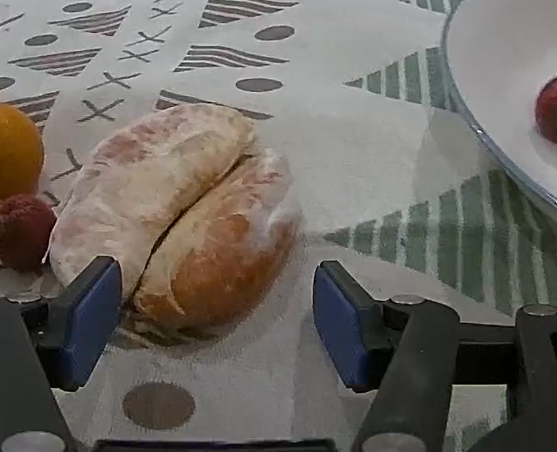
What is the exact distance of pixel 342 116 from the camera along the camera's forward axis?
0.747 feet

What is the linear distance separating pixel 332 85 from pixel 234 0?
0.312ft

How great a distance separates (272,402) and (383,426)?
8.8 cm

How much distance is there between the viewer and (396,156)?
209mm

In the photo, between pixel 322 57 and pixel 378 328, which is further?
pixel 322 57

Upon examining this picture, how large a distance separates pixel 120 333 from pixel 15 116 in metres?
0.094

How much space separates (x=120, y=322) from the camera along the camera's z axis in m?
0.171

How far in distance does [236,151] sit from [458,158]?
76 mm

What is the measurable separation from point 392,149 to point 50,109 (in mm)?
141

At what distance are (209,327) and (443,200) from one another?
3.26 inches

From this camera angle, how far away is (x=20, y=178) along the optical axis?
204 mm

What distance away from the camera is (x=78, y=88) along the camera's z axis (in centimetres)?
25.2

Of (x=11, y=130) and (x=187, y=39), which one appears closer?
(x=11, y=130)

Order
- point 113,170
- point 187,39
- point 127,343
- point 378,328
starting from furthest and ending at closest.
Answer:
1. point 187,39
2. point 113,170
3. point 127,343
4. point 378,328

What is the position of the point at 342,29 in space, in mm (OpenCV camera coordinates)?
(30, -89, 270)

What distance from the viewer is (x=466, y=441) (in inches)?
5.35

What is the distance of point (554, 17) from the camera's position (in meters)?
0.233

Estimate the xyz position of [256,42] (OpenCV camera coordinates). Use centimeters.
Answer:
(-1.0, -8.4, 27.3)

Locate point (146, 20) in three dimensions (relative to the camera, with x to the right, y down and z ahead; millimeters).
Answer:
(-68, -106, 301)

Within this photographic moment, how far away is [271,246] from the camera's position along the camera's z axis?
0.174 m

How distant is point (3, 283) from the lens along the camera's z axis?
18.6 centimetres

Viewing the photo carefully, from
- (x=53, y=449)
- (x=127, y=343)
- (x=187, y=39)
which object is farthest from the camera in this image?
(x=187, y=39)

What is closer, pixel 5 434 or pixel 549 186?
pixel 5 434
